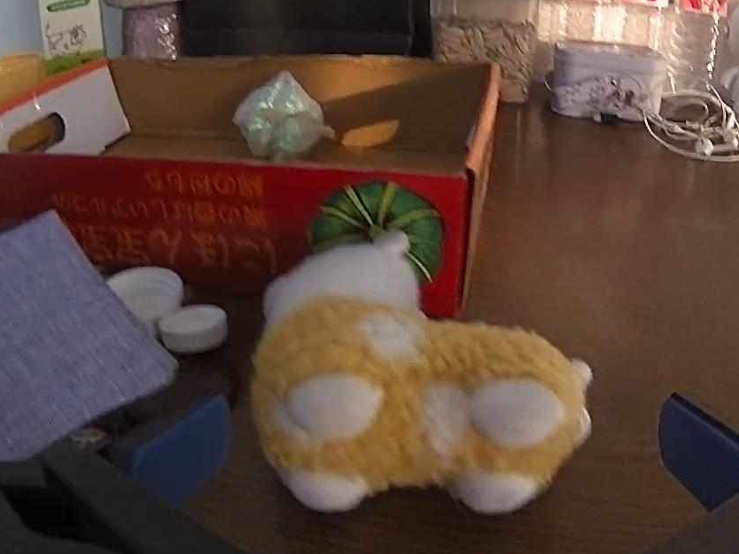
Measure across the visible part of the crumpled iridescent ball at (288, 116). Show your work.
Real size ≈ 5.5 cm
Edges: (246, 143), (314, 100)
Size in the image = sqrt((314 - 246)^2 + (143 - 100)^2) = 80 px
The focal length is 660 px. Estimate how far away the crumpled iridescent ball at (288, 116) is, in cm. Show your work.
Depth = focal length * real size / size in the image = 660 * 5.5 / 80 = 45.4 cm
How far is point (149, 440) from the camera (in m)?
0.095
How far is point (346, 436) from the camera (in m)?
0.175
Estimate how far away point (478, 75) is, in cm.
46.5
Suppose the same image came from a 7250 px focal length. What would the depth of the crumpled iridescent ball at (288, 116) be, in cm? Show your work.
Depth = focal length * real size / size in the image = 7250 * 5.5 / 80 = 498.4 cm
